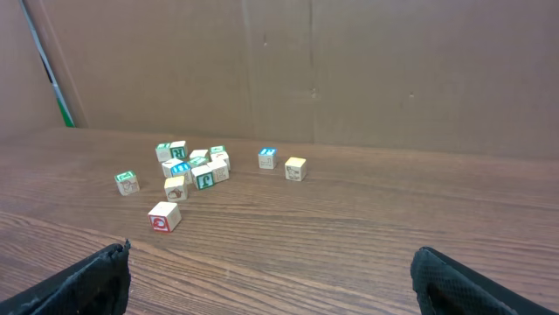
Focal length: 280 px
[request] 70 centimetres forward along the gripper axis — would that still leave it short of the whitish cube near <175, 185>? Return a boolean.
[reply] false
[request] How far is it, along the gripper's heading, from the fingertips to the white cube near <295, 164>? Round it.
[reply] Projected onto the approach axis, the distance from the fingertips to the white cube near <295, 164> comes to 37 centimetres.
[request] Tell me the sideways distance I'd have to cover to line up with the whitish cube near <175, 185>. Round it.
[reply] The off-center distance of the whitish cube near <175, 185> from the gripper centerline is 17 centimetres to the left.
